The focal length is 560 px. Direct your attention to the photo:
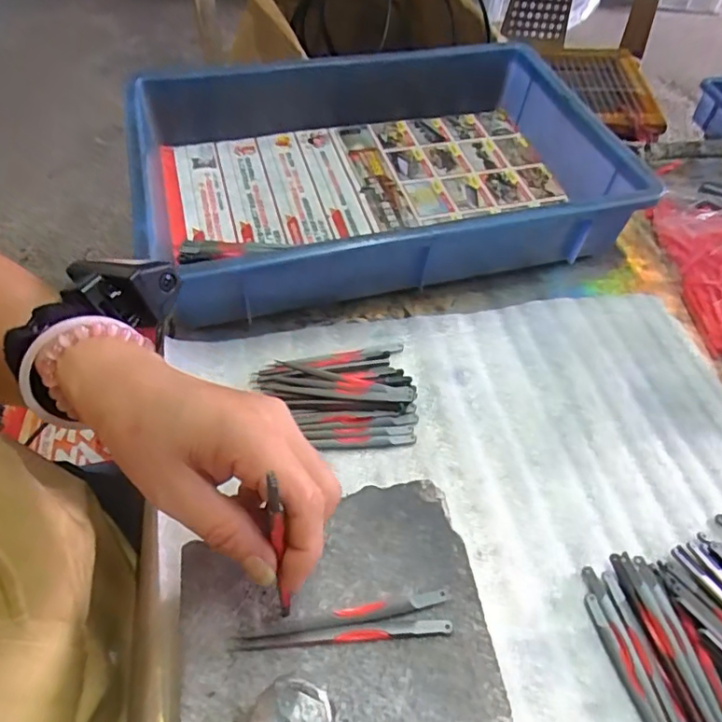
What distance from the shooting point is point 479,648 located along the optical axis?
276 mm

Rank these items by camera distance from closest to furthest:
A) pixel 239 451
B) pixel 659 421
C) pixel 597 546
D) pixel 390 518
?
1. pixel 239 451
2. pixel 390 518
3. pixel 597 546
4. pixel 659 421

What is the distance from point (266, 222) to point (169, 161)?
0.152m

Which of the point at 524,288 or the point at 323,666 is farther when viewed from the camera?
the point at 524,288

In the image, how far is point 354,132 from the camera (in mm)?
647

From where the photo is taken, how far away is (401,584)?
292mm

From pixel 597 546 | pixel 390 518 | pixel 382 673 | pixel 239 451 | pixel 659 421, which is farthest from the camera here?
pixel 659 421

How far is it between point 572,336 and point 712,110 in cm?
92.6

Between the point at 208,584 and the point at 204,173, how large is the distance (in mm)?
441

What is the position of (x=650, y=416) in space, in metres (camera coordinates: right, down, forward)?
(0.222, 0.043, 0.430)

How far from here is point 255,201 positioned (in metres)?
0.565

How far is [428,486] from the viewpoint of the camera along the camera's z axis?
0.326m

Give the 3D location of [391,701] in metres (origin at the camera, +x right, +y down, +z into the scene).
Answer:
(0.014, 0.159, 0.261)

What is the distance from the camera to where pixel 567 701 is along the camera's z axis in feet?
1.021

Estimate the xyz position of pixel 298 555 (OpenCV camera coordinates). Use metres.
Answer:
(-0.027, 0.084, 0.243)

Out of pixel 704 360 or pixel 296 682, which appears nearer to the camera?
pixel 296 682

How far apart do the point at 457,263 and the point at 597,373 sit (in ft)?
0.475

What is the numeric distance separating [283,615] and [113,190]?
1.480 m

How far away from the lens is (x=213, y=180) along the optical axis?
1.912 feet

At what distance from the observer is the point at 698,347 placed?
47.2 centimetres

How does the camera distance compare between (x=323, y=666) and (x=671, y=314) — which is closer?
(x=323, y=666)

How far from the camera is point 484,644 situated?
0.277 metres

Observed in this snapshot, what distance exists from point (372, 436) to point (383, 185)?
0.978 feet
